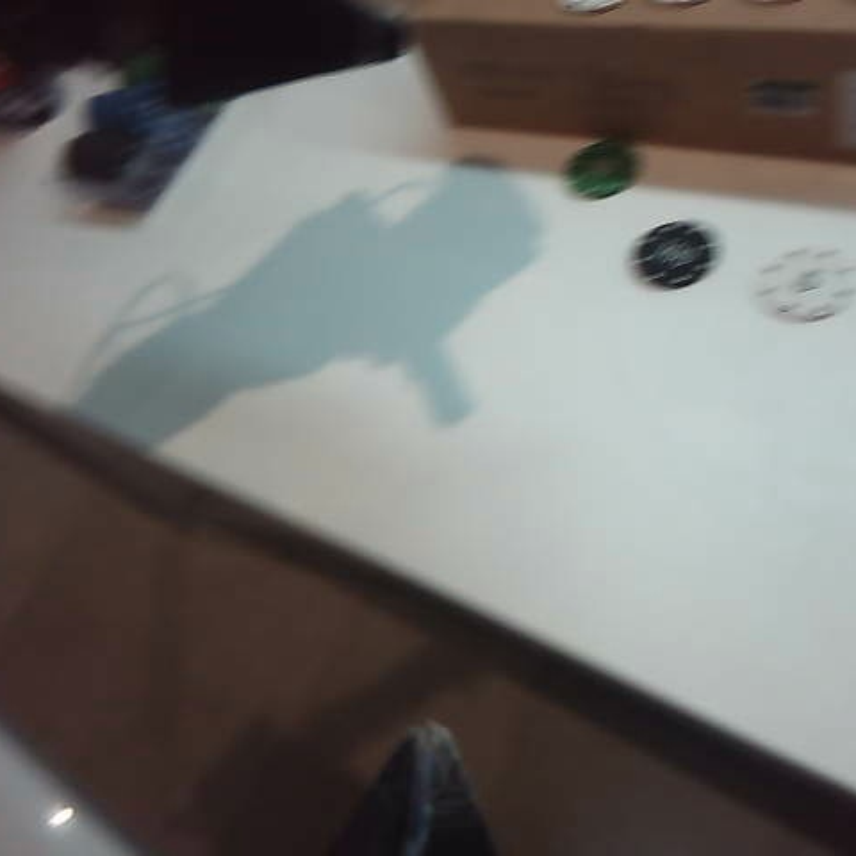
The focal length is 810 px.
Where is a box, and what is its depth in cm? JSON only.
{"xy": [723, 79], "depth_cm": 36.1}
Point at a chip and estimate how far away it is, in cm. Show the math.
Position in the image: (601, 168)
Endpoints: (568, 183), (637, 154)
Size in pixels = √((637 − 568)² + (183 − 154)²) = 75 px
Physical size ≈ 3.7 cm
Depth = focal length × physical size ÷ size in pixels = 810 × 3.7 ÷ 75 = 40.0 cm
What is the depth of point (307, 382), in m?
0.401
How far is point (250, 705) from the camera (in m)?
1.073
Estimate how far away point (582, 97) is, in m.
0.407
